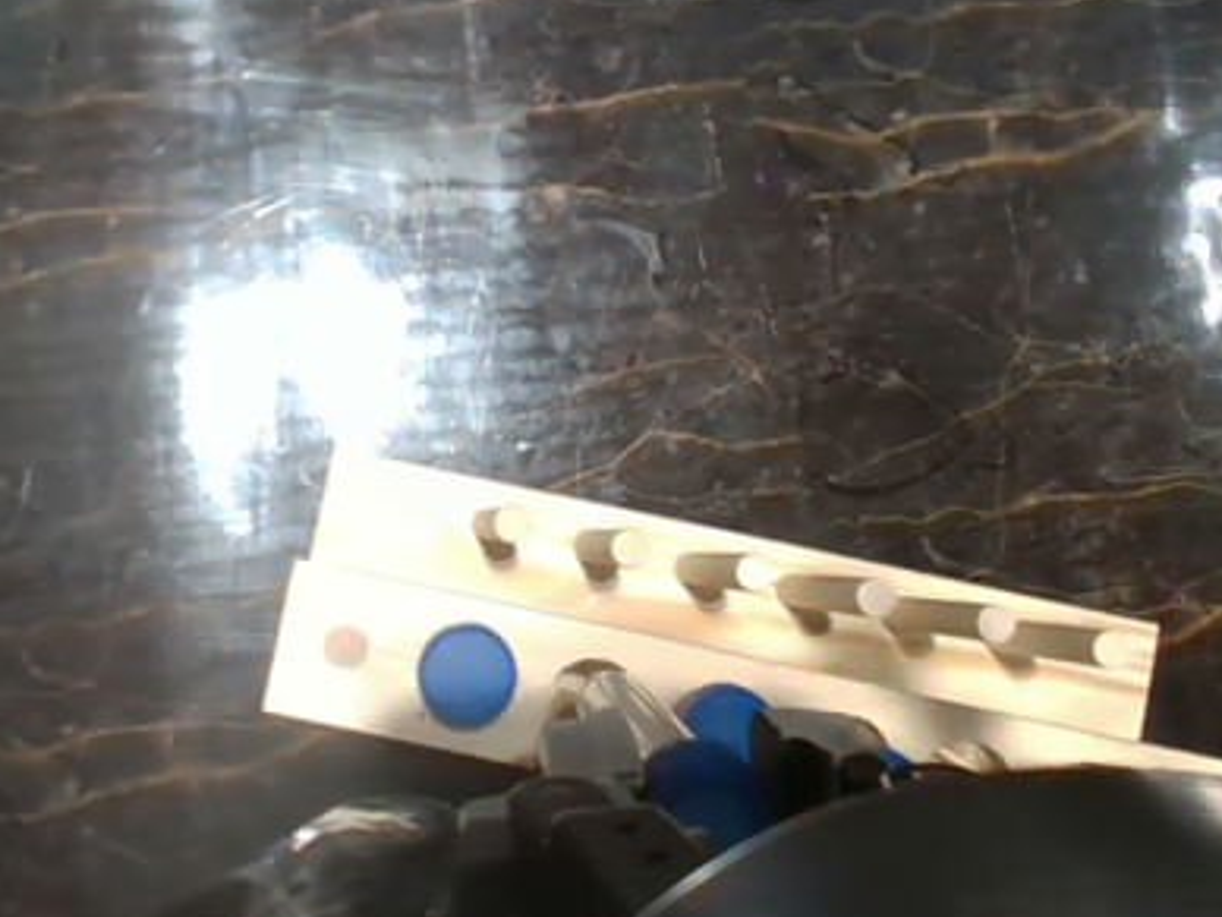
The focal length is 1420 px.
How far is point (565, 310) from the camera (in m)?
0.412
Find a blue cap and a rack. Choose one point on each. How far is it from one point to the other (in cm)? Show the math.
Blue cap: pixel (464, 675), depth: about 29.4 cm
Rack: pixel (678, 606), depth: about 39.7 cm
Offset across the image: about 6.1 cm
Depth offset = 39.7 - 29.4 = 10.3 cm
Total distance = sqrt(offset across the image^2 + depth offset^2) = sqrt(6.1^2 + 10.3^2) = 12.0 cm
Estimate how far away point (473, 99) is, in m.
0.415
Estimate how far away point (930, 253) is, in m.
0.418
